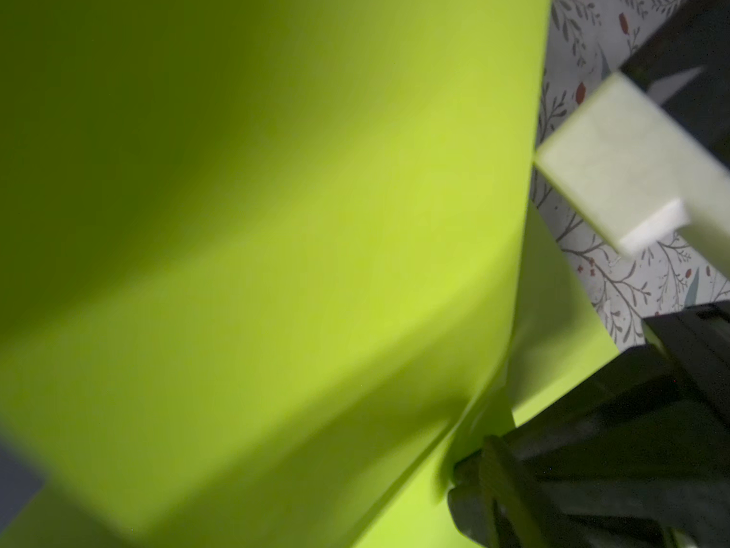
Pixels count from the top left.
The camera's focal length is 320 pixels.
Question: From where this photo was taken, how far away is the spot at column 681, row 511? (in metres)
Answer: About 0.063 metres

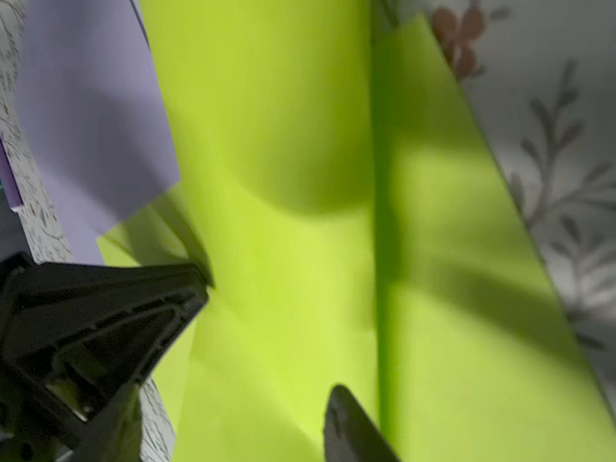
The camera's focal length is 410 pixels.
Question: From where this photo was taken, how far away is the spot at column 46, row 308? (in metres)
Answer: About 0.159 metres

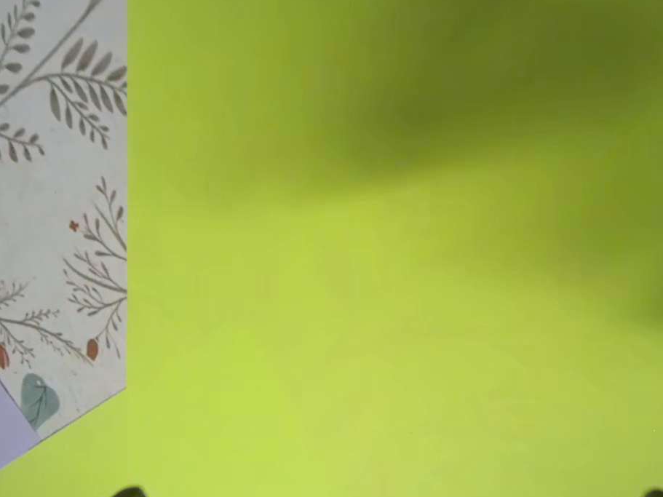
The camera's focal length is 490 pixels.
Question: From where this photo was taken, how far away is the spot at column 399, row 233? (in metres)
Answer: About 0.140 metres

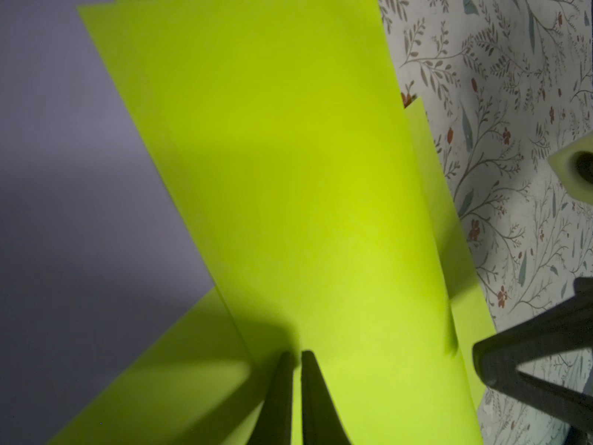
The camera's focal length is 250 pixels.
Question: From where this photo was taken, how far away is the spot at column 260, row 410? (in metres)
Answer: About 0.067 metres

